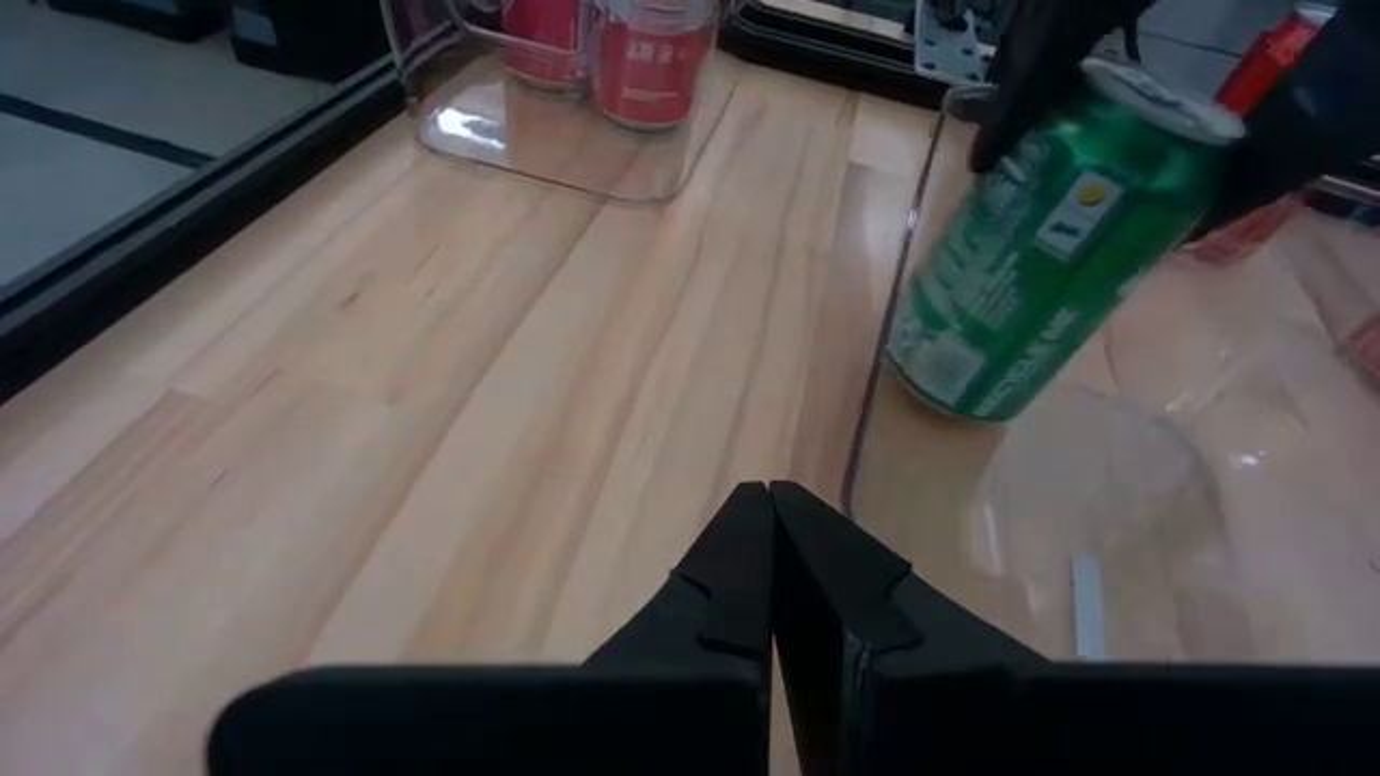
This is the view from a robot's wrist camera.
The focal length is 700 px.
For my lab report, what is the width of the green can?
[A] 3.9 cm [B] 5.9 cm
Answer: B
